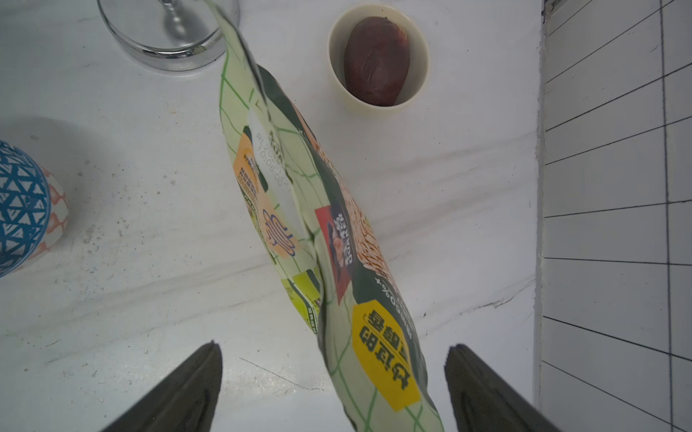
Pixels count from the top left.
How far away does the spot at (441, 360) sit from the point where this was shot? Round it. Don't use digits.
twelve inches
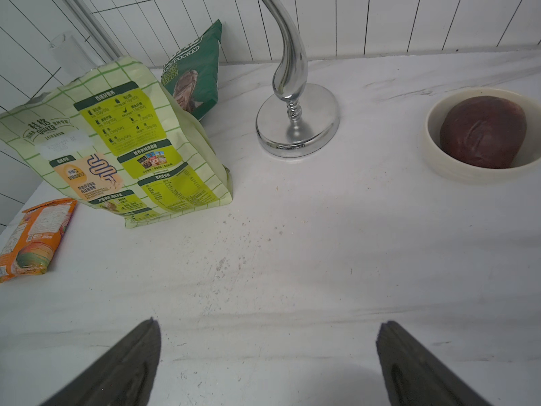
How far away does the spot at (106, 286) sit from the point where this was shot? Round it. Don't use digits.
fourteen inches
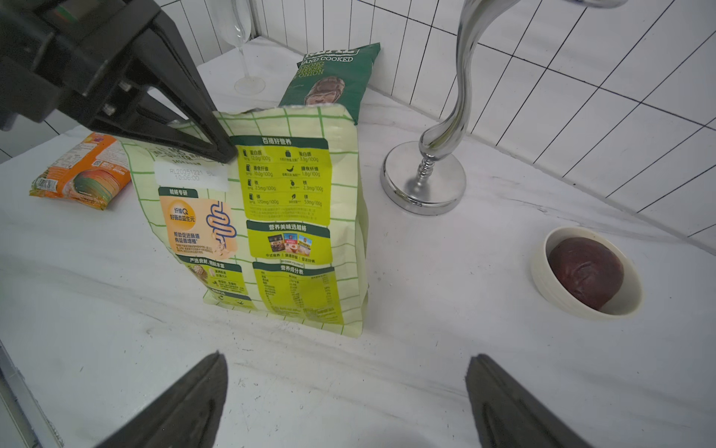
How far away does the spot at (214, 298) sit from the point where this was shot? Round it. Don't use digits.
thirteen inches
